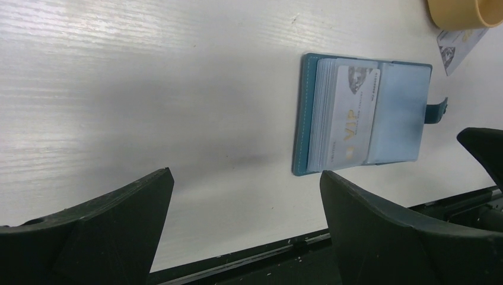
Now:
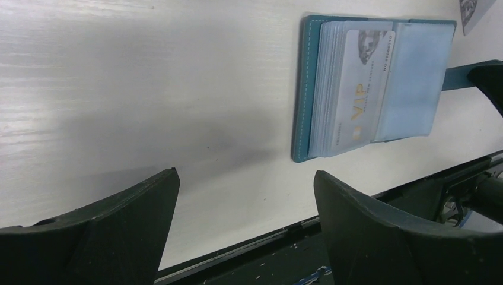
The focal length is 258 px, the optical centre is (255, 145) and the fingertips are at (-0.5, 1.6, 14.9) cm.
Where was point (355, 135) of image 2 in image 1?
[349, 154]
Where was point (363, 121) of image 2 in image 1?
[355, 143]
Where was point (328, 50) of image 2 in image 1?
[323, 80]
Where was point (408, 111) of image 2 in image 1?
[395, 137]
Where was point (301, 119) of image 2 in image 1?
[300, 137]
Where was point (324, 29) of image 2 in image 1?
[320, 64]
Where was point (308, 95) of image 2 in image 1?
[307, 117]
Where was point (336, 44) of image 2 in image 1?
[329, 76]
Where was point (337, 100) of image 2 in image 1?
[331, 121]
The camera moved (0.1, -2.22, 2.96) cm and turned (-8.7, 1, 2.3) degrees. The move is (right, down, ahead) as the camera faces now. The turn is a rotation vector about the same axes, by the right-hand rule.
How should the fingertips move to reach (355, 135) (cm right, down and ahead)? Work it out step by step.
Same point in image 1: (349, 154)
Lens distortion: small
With the camera's turn undone = (349, 154) rotated by (8.7, -1, -2.3) degrees = (344, 111)
Disparity in y = 111 - 135 = -24 px
Pixels from centre = 111 - 145 = -34 px
Depth = (focal length * move down - pixels from centre * move ahead) / disparity = (258 * (-2.22) - (-34) * 2.96) / (-24) = (-572.76 - (-100.64)) / (-24) = -472.12 / (-24) = 19.7 cm
Right of the camera = (x - centre x) * depth / focal length = (355 - 255) * 19.7 / 258 = 7.6 cm
Down from the camera = (y - centre y) * depth / focal length = (135 - 145) * 19.7 / 258 = -0.8 cm
From the fingertips = (right, down, depth) - fingertips = (7.6, -0.8, 19.7) - (-0.5, 1.6, 14.9) = (8.1, -2.4, 4.8) cm
Between the fingers? no
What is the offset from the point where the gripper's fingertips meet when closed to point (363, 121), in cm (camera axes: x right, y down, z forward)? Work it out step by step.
Same point in image 1: (355, 143)
Lens distortion: small
With the camera's turn undone = (355, 143) rotated by (8.7, -1, -2.3) degrees = (350, 100)
Disparity in y = 100 - 121 = -21 px
Pixels from centre = 100 - 145 = -45 px
Depth = (focal length * move down - pixels from centre * move ahead) / disparity = (258 * (-2.22) - (-45) * 2.96) / (-21) = (-572.76 - (-133.2)) / (-21) = -439.56 / (-21) = 20.9 cm
Right of the camera = (x - centre x) * depth / focal length = (363 - 255) * 20.9 / 258 = 8.7 cm
Down from the camera = (y - centre y) * depth / focal length = (121 - 145) * 20.9 / 258 = -1.9 cm
From the fingertips = (right, down, depth) - fingertips = (8.7, -1.9, 20.9) - (-0.5, 1.6, 14.9) = (9.2, -3.5, 6.0) cm
Between the fingers? no
